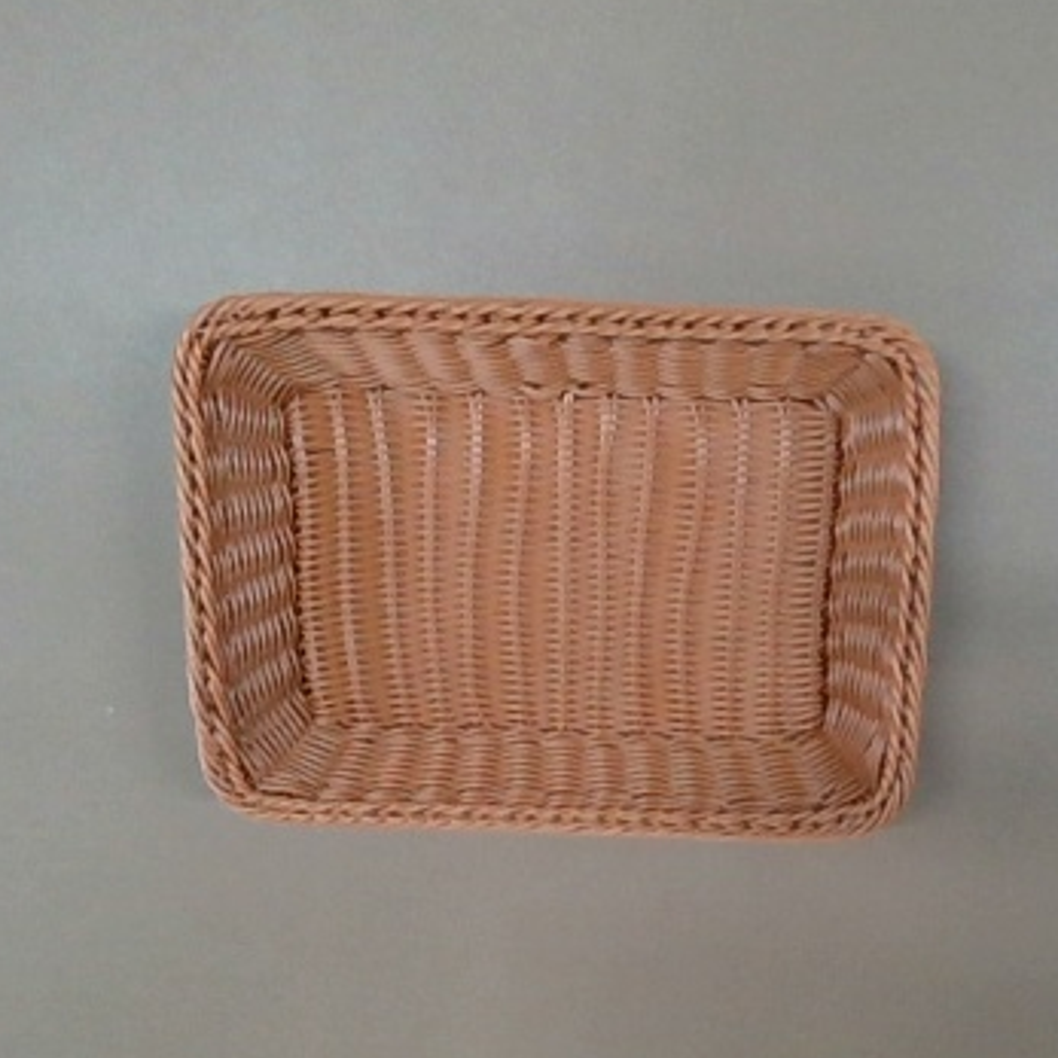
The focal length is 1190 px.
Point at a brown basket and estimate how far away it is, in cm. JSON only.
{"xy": [541, 562], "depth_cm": 60.5}
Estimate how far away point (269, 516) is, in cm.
58.4
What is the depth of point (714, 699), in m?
0.621
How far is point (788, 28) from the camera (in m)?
0.553
